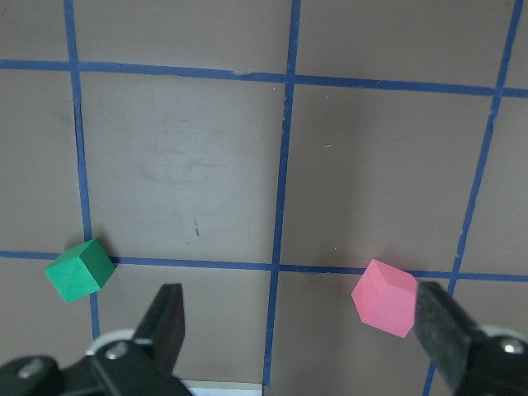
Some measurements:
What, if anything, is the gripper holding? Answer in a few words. Nothing, it is empty.
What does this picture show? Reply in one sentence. A green cube and a pink cube sit on a grey-brown surface marked with a grid of blue lines, with dark gripper fingers at the bottom edge.
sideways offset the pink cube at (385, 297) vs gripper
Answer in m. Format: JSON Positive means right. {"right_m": 0.117}
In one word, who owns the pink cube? Unknown
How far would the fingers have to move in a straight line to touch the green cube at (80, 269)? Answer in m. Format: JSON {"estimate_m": 0.374}
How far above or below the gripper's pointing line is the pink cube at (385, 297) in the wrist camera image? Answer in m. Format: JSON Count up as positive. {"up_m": -0.138}
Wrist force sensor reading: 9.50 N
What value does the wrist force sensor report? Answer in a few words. 9.50 N
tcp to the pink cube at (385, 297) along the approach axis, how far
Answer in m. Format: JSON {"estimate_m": 0.273}
